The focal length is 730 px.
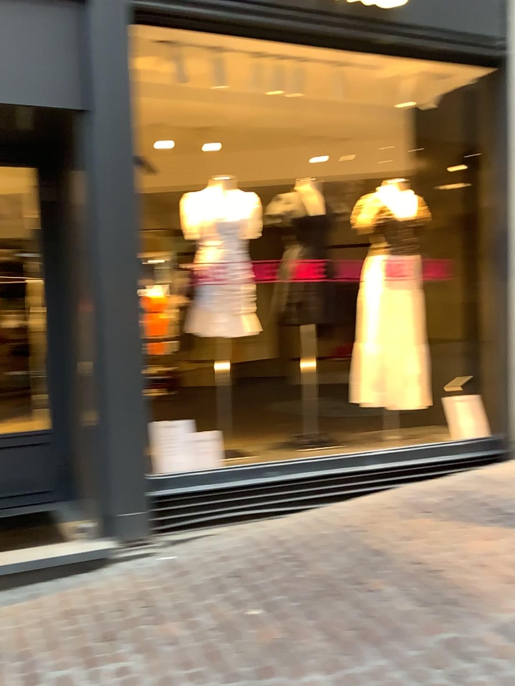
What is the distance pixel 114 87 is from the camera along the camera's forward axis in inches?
147

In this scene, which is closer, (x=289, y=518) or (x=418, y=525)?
(x=418, y=525)

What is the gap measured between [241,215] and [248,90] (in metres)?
0.88

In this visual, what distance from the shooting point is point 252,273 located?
14.2ft

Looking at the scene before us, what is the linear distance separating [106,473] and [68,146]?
181cm

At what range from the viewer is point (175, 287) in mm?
4339

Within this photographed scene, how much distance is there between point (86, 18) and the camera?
3.71m

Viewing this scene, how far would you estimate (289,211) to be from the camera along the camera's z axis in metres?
4.68

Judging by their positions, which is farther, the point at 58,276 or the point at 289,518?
the point at 58,276

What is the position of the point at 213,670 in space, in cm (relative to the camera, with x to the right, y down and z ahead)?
(-15, 116, 258)

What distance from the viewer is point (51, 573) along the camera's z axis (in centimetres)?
358

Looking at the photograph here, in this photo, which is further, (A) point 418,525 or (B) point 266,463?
(B) point 266,463

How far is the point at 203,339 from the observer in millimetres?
4376

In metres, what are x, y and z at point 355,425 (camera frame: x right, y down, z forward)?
(0.64, 0.54, 4.81)

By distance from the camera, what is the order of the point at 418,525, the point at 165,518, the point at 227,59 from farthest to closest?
1. the point at 227,59
2. the point at 165,518
3. the point at 418,525

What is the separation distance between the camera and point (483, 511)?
388 centimetres

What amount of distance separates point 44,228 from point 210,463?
1.94 metres

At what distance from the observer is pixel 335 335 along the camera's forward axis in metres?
4.86

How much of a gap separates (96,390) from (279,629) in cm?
162

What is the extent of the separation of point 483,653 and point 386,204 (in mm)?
3092

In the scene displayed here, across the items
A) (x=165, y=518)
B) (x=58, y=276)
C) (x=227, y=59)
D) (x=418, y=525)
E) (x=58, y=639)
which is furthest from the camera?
(x=58, y=276)

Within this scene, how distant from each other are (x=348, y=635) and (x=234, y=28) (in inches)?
125

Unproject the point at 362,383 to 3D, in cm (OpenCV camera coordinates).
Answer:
(71, 28, 496)
